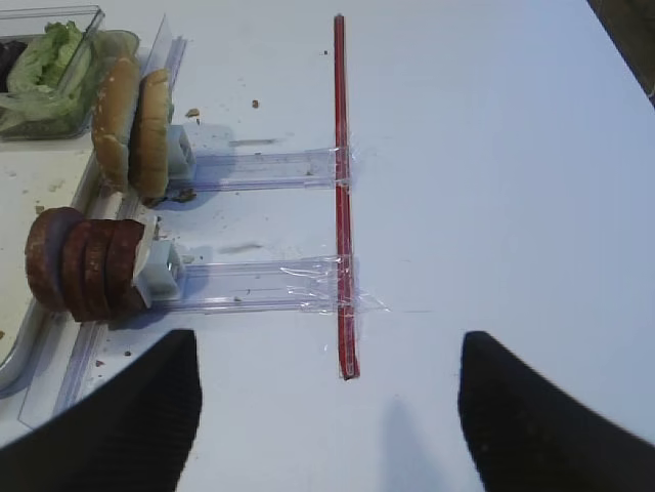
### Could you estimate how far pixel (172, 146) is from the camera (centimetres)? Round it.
roughly 35 cm

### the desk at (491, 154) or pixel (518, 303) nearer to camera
pixel (518, 303)

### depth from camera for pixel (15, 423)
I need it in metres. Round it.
roughly 0.27 m

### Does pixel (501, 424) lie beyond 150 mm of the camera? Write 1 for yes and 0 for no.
0

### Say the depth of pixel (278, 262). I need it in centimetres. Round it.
roughly 33 cm

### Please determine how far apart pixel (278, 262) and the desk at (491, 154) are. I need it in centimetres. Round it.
roughly 19 cm

